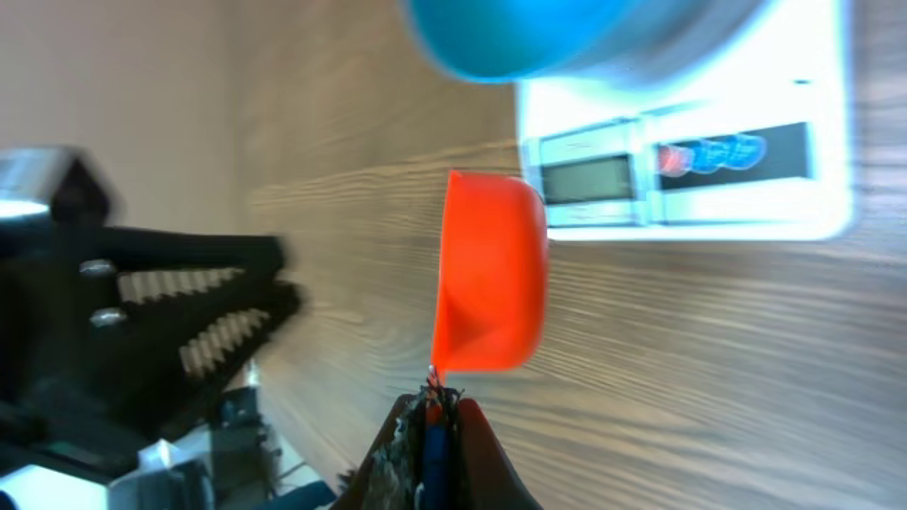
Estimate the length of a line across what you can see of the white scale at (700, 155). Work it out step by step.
Real size ≈ 15.7 cm
Edge pixels: (519, 125), (847, 118)
Size in the image = √((847 - 519)² + (125 - 118)²) = 328 px
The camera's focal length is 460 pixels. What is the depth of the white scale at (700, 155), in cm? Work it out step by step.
Depth = focal length · real size / size in the image = 460 · 15.7 / 328 = 22.0 cm
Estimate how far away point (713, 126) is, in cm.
20.1
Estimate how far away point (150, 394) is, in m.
0.17
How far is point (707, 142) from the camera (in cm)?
20.4
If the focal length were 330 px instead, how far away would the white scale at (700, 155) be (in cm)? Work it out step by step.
Depth = focal length · real size / size in the image = 330 · 15.7 / 328 = 15.8 cm
